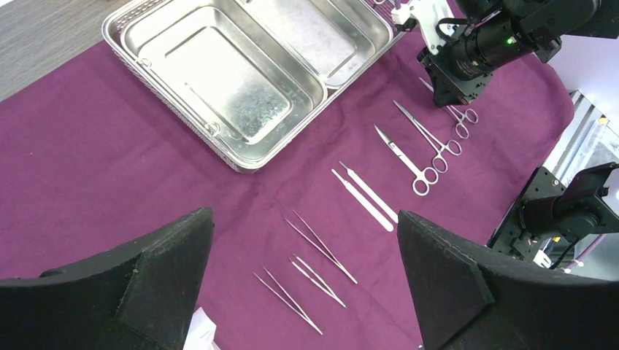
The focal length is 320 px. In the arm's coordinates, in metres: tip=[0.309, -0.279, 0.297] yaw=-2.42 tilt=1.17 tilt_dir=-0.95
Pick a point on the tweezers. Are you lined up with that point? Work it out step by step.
Tweezers: pixel (325, 251)
Where the gripper would land if lowered straight down: (257, 249)
Offset right in the image ≈ 0.092 m
Offset up in the image ≈ -0.001 m
Image right, in the arm's axes = (cos(yaw), sin(yaw)) = (cos(-2.42), sin(-2.42)) = (-0.751, -0.661)
Image up, in the arm's axes = (-sin(yaw), cos(yaw)) = (0.661, -0.751)
Move = offset right · image right + offset up · image up = 0.092 · (-0.751, -0.661) + (-0.001) · (0.661, -0.751) = (-0.070, -0.060) m
Target = tip + move = (0.309, -0.279) + (-0.070, -0.060) = (0.239, -0.339) m
Length of the move = √((-0.070)² + (-0.060)²) = 0.092 m
Lined up (within 0.02 m)? 0.092 ≥ 0.02, so no
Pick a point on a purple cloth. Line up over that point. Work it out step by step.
Purple cloth: pixel (110, 170)
Where the gripper would land if lowered straight down: (257, 249)
Offset right in the image ≈ -0.185 m
Offset up in the image ≈ 0.091 m
Image right, in the arm's axes = (cos(yaw), sin(yaw)) = (cos(-2.42), sin(-2.42)) = (-0.751, -0.661)
Image up, in the arm's axes = (-sin(yaw), cos(yaw)) = (0.661, -0.751)
Move = offset right · image right + offset up · image up = -0.185 · (-0.751, -0.661) + 0.091 · (0.661, -0.751) = (0.199, 0.054) m
Target = tip + move = (0.309, -0.279) + (0.199, 0.054) = (0.508, -0.225) m
Length of the move = √(0.199² + 0.054²) = 0.206 m
Lined up to begin with (within 0.02 m)? 0.206 ≥ 0.02, so no
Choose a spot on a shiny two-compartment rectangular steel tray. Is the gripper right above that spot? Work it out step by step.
Shiny two-compartment rectangular steel tray: pixel (246, 62)
Where the gripper would land if lowered straight down: (257, 249)
Offset right in the image ≈ -0.030 m
Offset up in the image ≈ 0.262 m
Image right, in the arm's axes = (cos(yaw), sin(yaw)) = (cos(-2.42), sin(-2.42)) = (-0.751, -0.661)
Image up, in the arm's axes = (-sin(yaw), cos(yaw)) = (0.661, -0.751)
Move = offset right · image right + offset up · image up = -0.030 · (-0.751, -0.661) + 0.262 · (0.661, -0.751) = (0.196, -0.177) m
Target = tip + move = (0.309, -0.279) + (0.196, -0.177) = (0.505, -0.456) m
Length of the move = √(0.196² + (-0.177)²) = 0.264 m
Lined up (within 0.02 m)? 0.264 ≥ 0.02, so no
